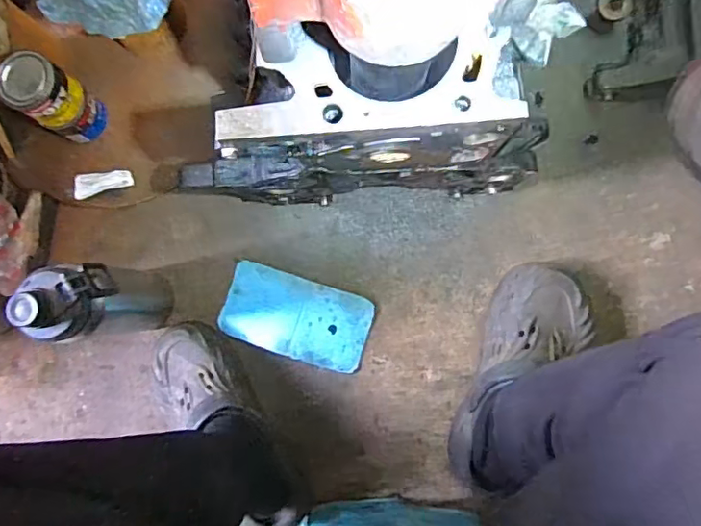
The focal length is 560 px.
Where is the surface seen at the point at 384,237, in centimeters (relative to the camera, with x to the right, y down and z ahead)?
(4.0, -3.4, 73.0)

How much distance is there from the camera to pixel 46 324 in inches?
18.86

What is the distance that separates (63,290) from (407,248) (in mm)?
414

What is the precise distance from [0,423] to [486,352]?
25.73 inches

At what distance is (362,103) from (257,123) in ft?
0.262

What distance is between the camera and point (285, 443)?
0.699 m

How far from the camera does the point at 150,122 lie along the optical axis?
0.747m

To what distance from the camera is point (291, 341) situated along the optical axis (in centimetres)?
71.0

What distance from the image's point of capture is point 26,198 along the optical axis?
72.3 centimetres

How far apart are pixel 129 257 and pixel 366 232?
1.051 feet

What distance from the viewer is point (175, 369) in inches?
26.97

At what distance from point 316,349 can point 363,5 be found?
1.621 ft

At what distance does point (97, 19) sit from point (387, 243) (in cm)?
43.4

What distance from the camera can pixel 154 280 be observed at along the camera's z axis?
0.739m

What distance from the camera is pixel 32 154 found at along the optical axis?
0.703 meters

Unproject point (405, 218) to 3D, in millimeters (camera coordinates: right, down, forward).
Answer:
(67, -58, 732)

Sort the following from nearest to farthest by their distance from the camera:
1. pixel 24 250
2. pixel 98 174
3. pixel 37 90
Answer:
1. pixel 37 90
2. pixel 24 250
3. pixel 98 174

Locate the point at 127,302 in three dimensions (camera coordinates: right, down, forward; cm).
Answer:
(-30.1, 5.3, 73.1)

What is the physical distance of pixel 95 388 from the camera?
738mm

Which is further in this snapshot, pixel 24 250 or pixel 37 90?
pixel 24 250

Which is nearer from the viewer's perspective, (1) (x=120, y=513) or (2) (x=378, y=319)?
(1) (x=120, y=513)

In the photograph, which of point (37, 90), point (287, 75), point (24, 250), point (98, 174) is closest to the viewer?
point (287, 75)

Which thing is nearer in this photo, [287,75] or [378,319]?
[287,75]
